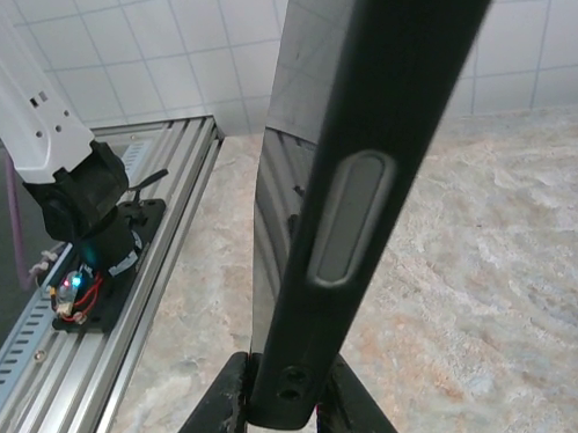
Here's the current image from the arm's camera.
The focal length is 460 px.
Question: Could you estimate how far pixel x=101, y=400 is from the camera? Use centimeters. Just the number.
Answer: 40.4

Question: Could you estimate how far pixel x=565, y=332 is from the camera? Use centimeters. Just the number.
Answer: 37.7

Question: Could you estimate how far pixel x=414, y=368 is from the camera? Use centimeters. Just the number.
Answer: 37.6

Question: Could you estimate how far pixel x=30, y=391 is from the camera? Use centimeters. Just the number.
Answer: 42.1

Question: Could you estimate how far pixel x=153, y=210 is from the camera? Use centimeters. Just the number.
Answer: 58.3

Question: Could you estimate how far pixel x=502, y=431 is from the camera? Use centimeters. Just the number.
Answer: 33.0

